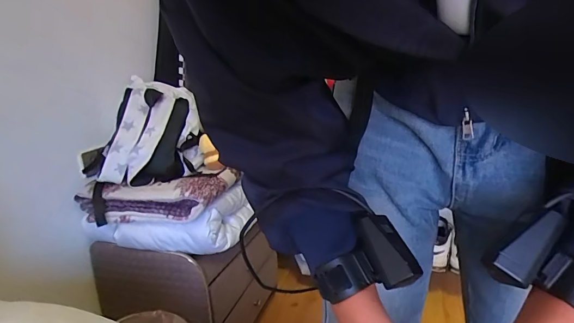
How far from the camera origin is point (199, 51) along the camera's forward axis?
290mm

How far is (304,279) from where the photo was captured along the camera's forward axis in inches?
60.63

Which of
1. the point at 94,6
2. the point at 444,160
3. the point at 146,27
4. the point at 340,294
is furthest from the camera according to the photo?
the point at 146,27

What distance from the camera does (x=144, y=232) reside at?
2.972 feet

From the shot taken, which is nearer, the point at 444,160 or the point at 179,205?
the point at 444,160

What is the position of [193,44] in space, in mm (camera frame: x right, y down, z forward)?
(-75, -94, 290)

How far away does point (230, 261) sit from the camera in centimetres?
103.6

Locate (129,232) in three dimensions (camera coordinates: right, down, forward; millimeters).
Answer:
(-396, 178, 909)

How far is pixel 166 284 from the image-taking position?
0.923 metres

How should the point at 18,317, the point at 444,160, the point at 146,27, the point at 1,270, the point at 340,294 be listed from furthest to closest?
the point at 146,27, the point at 1,270, the point at 18,317, the point at 444,160, the point at 340,294

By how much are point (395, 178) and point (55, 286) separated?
39.24 inches

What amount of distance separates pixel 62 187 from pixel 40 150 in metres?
0.146

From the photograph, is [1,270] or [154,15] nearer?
[1,270]

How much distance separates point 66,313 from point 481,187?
59.5 cm

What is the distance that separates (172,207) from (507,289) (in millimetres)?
712

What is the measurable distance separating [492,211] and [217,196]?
2.152 feet

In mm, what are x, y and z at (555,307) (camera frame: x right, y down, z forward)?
(199, 108, 268)

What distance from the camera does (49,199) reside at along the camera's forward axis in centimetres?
91.2

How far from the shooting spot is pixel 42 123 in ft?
2.921

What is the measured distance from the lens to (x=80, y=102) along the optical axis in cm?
114.2

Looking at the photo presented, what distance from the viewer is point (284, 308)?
4.386ft

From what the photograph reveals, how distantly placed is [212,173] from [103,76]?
0.681 meters
